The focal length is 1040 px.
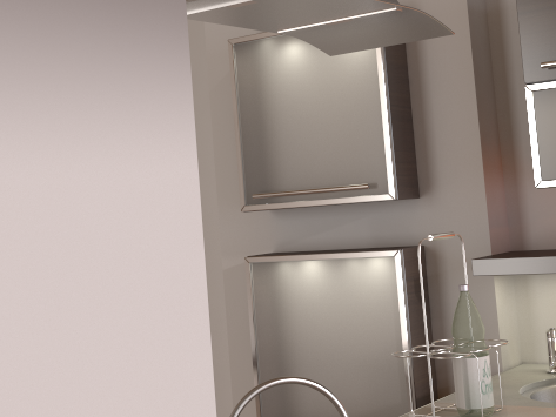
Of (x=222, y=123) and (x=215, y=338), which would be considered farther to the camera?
(x=215, y=338)

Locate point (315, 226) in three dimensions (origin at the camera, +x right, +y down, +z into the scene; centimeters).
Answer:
(13, 6, 359)

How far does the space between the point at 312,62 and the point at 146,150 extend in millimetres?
2206

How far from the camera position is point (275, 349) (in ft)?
11.5

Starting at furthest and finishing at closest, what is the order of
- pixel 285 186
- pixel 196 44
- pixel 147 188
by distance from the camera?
pixel 196 44
pixel 285 186
pixel 147 188

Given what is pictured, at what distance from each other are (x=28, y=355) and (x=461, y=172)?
2371 millimetres

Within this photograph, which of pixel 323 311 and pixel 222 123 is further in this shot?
pixel 222 123

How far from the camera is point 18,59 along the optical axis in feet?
3.52

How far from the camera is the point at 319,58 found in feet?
11.0

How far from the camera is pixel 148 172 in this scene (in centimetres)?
123

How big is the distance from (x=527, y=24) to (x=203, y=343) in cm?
197

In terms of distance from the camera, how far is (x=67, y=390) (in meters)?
1.11

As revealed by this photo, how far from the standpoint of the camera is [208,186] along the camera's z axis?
13.3 feet

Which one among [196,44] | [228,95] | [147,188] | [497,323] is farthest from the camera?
[196,44]

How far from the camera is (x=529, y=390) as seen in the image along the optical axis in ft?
9.77

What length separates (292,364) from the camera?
11.4 feet

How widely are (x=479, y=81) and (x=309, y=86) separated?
543mm

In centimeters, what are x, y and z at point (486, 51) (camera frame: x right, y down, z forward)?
(67, -50, 332)

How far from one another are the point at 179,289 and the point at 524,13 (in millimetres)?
1995

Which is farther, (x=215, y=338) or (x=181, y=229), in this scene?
(x=215, y=338)

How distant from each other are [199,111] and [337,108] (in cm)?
88

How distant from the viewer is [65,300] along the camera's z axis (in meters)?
1.11

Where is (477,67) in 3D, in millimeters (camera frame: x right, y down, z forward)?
(627, -443, 3259)
